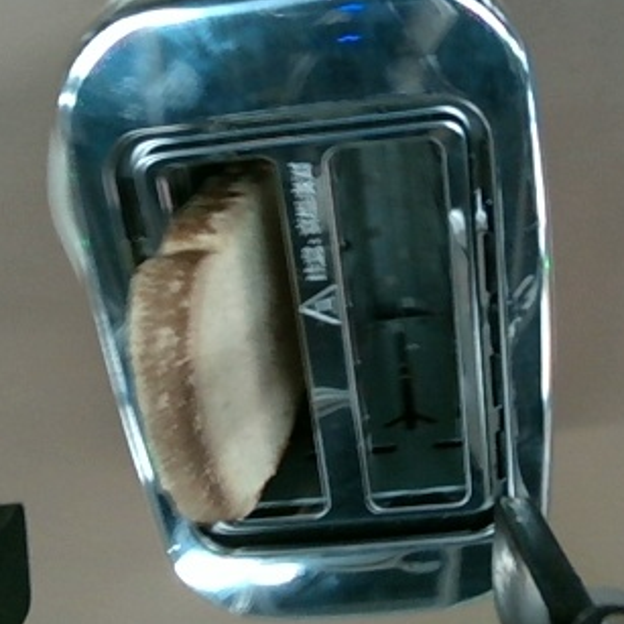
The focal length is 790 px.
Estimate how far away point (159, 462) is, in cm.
23.4
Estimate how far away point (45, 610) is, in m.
0.559
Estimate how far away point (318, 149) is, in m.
0.244
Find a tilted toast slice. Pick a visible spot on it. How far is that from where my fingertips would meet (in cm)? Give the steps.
Where the fingertips would meet: at (266, 515), depth ≈ 16.4 cm
Tilted toast slice: at (218, 352), depth ≈ 24.1 cm
Forward = object depth - fingertip depth = 24.1 - 16.4 = 7.7 cm
Right of the fingertips ≈ -1.9 cm
Down from the fingertips ≈ -2.1 cm
Straight-line distance = √(forward² + right² + down²) = √(7.7² + (-1.9)² + (-2.1)²) = 8.2 cm
